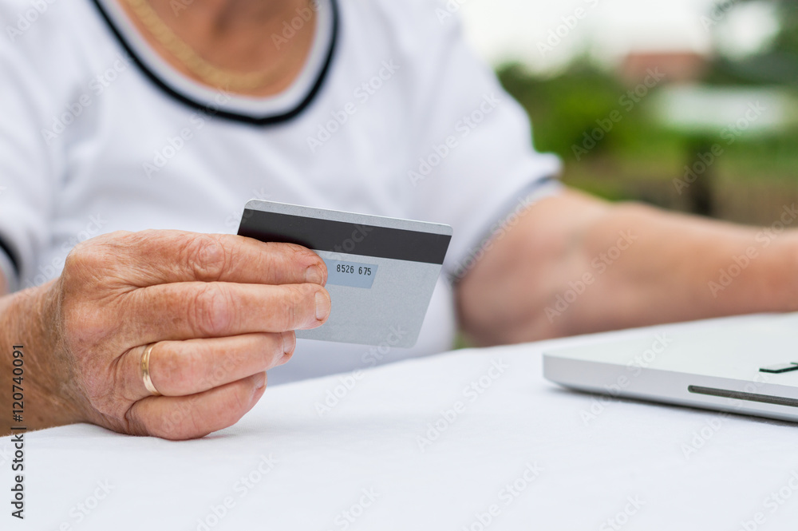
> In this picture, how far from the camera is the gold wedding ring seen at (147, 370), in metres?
0.457 metres, roughly.
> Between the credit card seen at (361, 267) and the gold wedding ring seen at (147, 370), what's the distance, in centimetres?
About 9.8 centimetres.
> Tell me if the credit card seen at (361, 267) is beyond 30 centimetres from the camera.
Yes.
